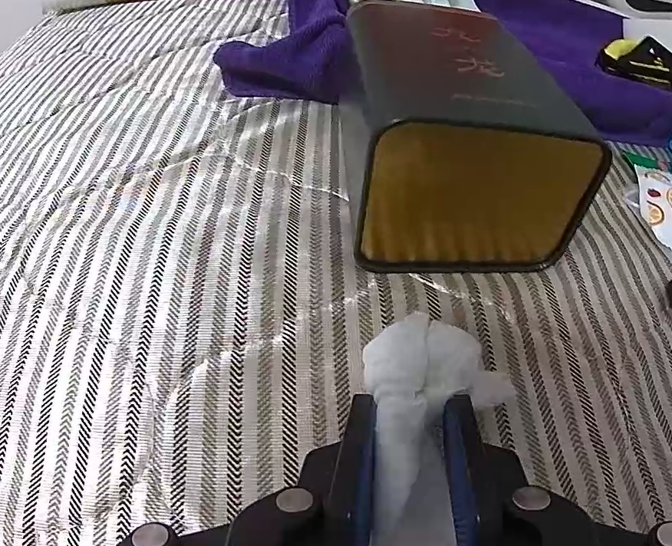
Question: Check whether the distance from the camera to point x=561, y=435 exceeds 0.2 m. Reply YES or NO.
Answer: NO

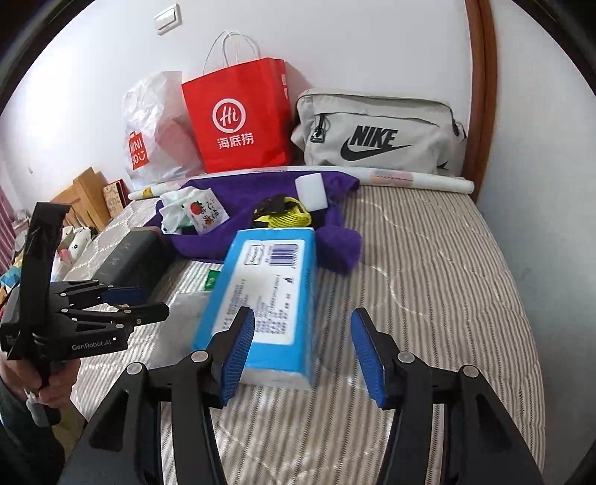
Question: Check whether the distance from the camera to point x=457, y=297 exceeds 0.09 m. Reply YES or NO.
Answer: YES

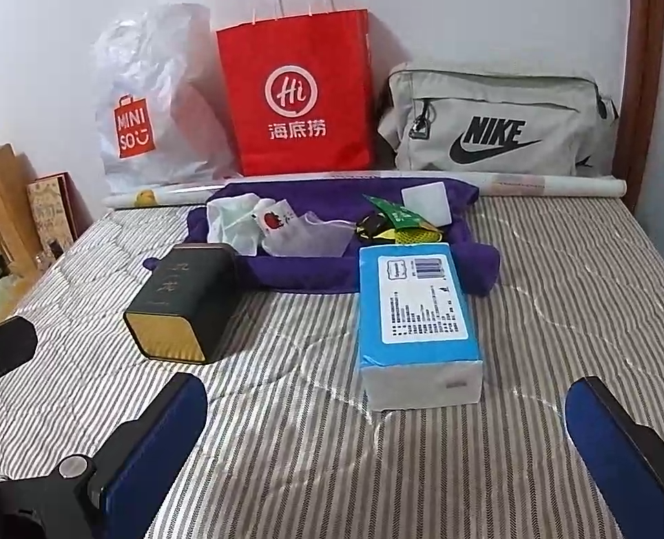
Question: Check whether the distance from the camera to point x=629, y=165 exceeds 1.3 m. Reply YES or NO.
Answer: NO

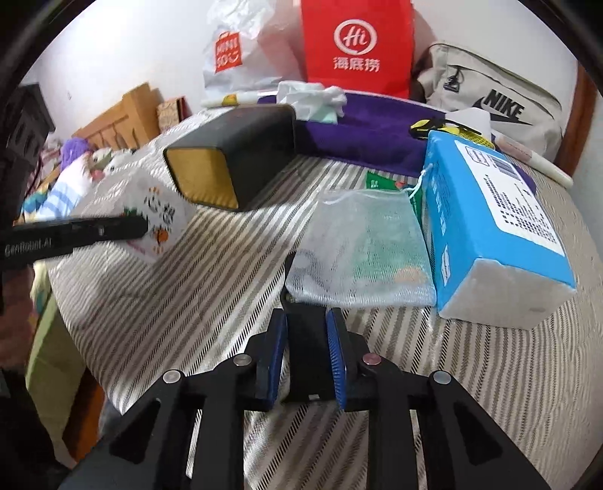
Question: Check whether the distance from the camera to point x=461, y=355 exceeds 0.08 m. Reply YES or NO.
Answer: YES

